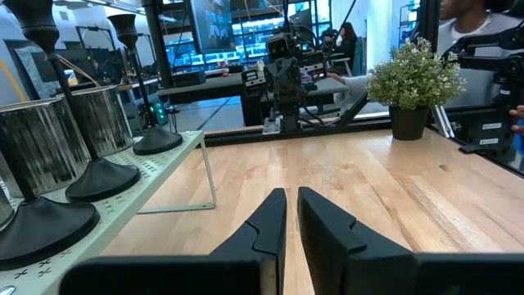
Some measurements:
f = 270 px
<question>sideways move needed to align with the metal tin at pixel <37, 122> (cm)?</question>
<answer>23.7 cm left.</answer>
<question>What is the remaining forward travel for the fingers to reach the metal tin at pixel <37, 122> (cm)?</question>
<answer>Approximately 15.8 cm.</answer>
